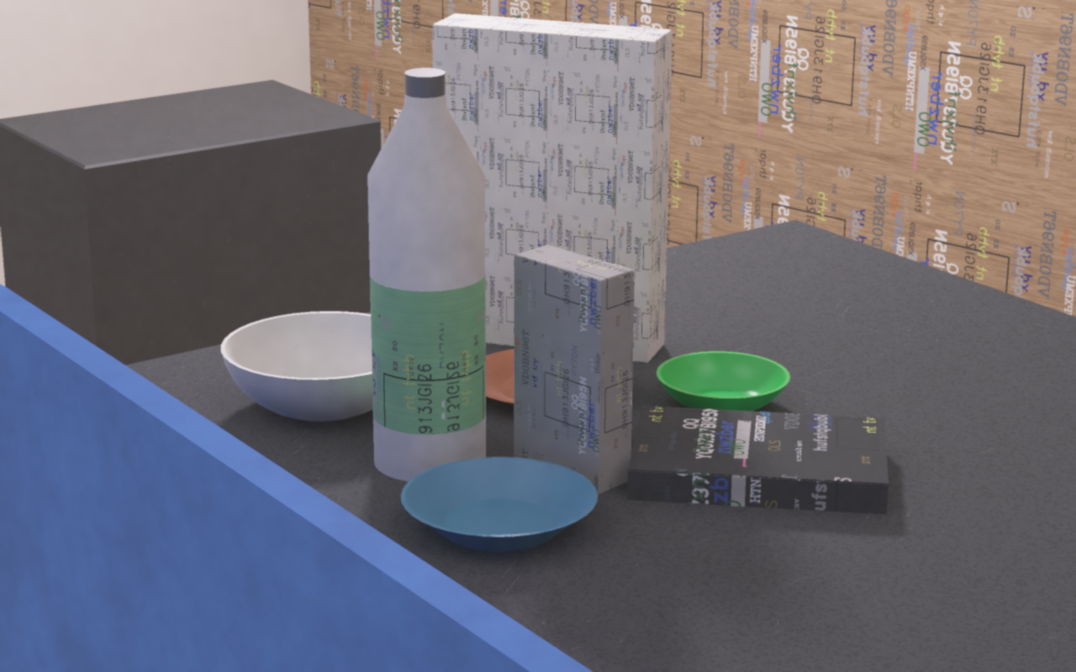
What's the camera depth reading for the box @ (566, 149)? Tell me briefly.
The estimated depth of the box @ (566, 149) from the camera is 186 cm.
What's the camera depth reading for the bottle @ (427, 288)? Tell me briefly.
The estimated depth of the bottle @ (427, 288) from the camera is 160 cm.
What's the camera depth reading for point (622, 436)? Tell me briefly.
The estimated depth of point (622, 436) from the camera is 164 cm.
What's the camera depth reading for the plate @ (498, 501)? Tell me briefly.
The estimated depth of the plate @ (498, 501) from the camera is 161 cm.
What's the camera depth reading for the bowl @ (305, 357)? Tell me briefly.
The estimated depth of the bowl @ (305, 357) from the camera is 185 cm.
What's the camera depth reading for point (807, 314)? Tell me briefly.
The estimated depth of point (807, 314) from the camera is 203 cm.
Depth of point (390, 290) from the viewer? Tell me briefly.
The estimated depth of point (390, 290) from the camera is 161 cm.
